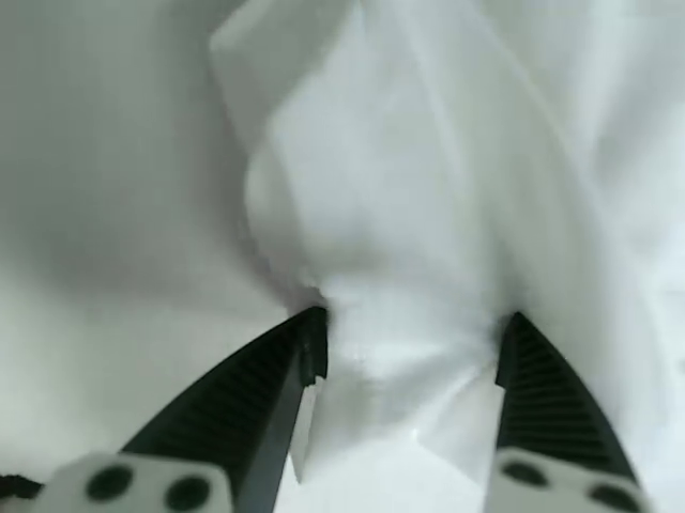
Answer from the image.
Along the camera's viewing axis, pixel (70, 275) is 12 cm out.
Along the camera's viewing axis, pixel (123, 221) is 11 cm out.
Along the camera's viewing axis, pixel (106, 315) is 12 cm out.
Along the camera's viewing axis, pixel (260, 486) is 9 cm out.
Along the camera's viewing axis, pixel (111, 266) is 12 cm out.
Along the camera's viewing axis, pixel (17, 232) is 11 cm out.
